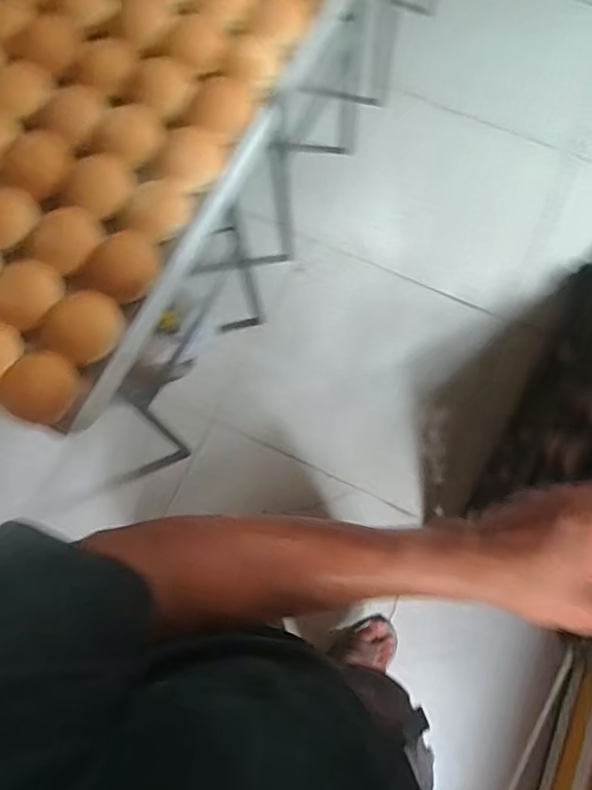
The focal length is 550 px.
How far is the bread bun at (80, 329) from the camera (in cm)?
70.0
